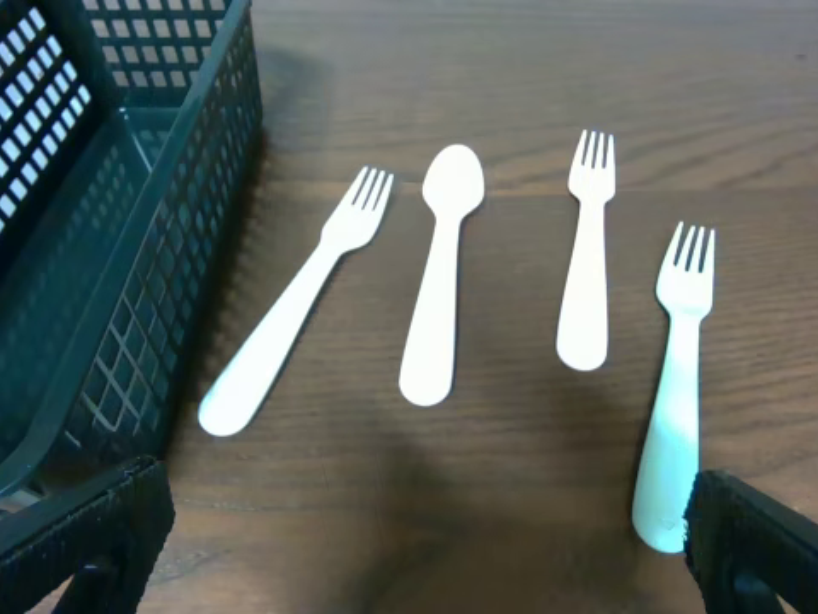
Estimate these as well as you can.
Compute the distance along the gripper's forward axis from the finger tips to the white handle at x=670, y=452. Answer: 10.3 cm
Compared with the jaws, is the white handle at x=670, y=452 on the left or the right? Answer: Right
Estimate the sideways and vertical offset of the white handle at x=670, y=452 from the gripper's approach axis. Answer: 9.7 cm right, 7.3 cm down
